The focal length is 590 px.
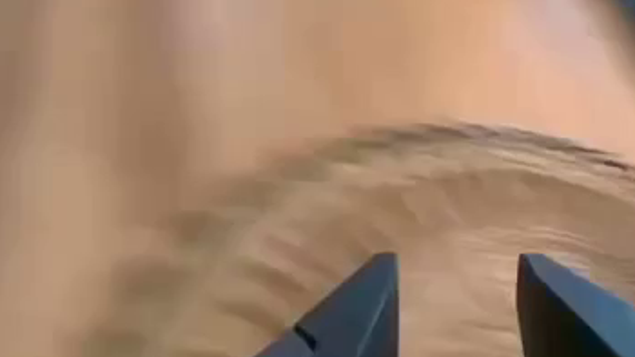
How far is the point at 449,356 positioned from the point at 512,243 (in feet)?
0.221

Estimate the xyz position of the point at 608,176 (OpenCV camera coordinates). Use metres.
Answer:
(0.162, -0.001, 0.308)

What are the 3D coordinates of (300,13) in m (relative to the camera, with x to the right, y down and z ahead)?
(-0.008, -0.091, 0.331)

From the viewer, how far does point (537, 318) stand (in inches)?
3.52

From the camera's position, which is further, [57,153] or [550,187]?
[550,187]

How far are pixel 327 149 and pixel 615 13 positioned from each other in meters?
0.288

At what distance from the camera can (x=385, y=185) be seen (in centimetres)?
27.0

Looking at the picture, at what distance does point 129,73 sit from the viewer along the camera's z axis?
0.280 metres

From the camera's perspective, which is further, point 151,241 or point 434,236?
point 434,236

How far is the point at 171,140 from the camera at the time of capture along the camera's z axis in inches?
10.37

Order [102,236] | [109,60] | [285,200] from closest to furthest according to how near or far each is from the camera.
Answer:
[102,236] → [285,200] → [109,60]

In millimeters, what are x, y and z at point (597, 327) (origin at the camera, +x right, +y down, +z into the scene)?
(36, 19, 70)

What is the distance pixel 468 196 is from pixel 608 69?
0.583ft

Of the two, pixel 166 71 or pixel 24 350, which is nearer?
pixel 24 350

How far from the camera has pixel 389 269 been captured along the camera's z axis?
0.315ft

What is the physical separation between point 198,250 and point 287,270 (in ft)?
0.111

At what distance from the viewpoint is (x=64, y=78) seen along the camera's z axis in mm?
269

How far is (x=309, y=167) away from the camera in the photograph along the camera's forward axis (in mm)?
265

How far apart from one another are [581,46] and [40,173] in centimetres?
32.9

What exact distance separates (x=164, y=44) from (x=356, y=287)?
0.234 meters

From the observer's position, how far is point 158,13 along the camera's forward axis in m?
0.305

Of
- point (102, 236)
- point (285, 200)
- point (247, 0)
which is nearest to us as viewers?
point (102, 236)

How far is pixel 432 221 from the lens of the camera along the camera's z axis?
0.865 ft
